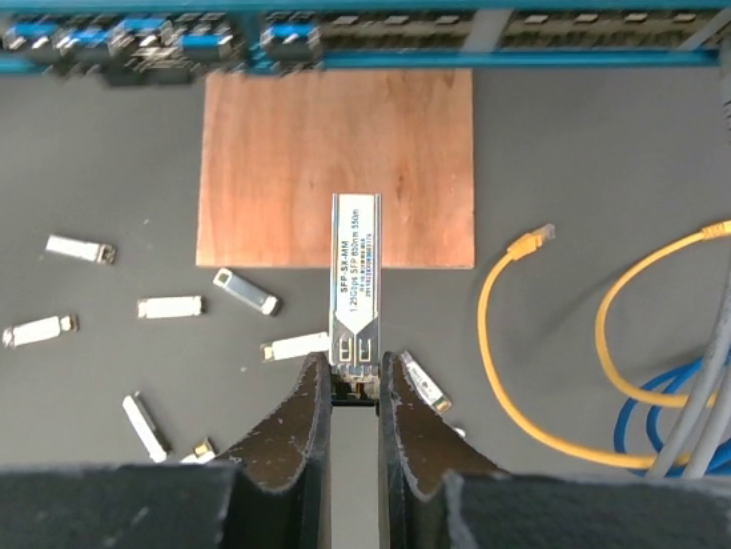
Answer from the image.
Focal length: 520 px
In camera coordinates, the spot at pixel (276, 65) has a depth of 6 inches.
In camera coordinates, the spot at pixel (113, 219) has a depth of 17 inches.
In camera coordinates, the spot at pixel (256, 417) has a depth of 16 inches.
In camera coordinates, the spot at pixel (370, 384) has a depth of 5 inches.
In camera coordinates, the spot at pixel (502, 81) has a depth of 17 inches.
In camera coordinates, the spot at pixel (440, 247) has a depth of 16 inches.
